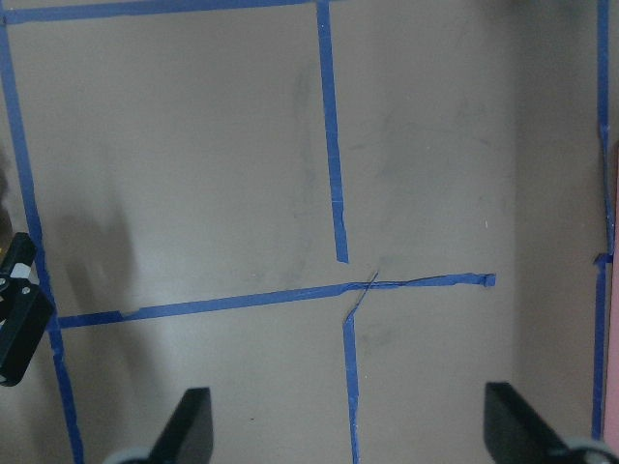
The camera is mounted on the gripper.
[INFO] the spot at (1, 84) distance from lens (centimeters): 33.4
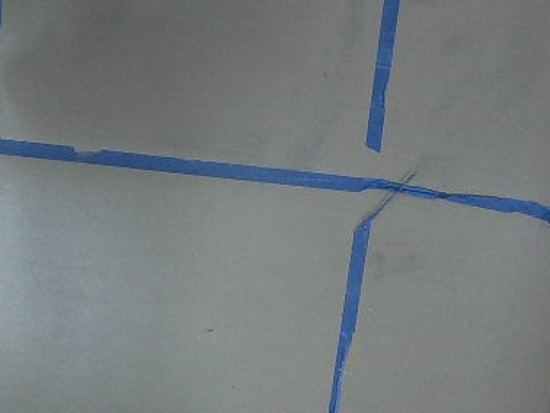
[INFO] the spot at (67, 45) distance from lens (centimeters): 41.8
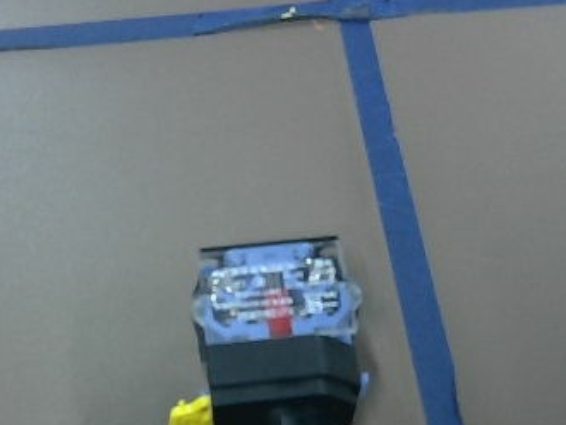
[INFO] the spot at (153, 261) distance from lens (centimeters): 20.9
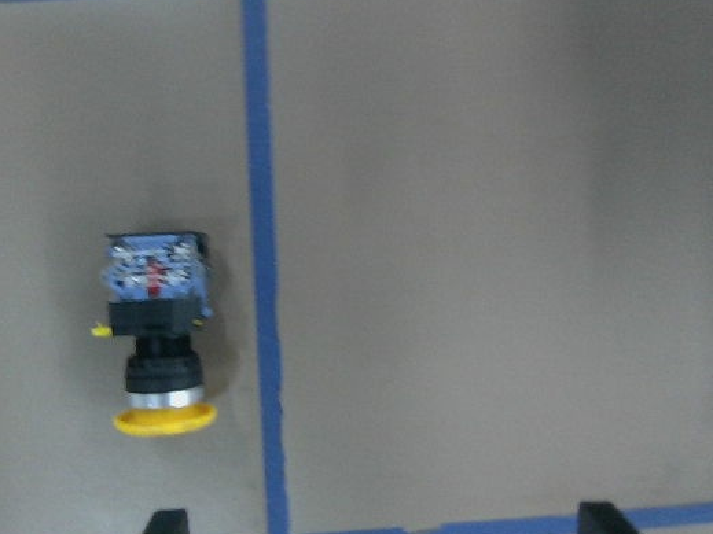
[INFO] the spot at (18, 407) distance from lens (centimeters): 25.9
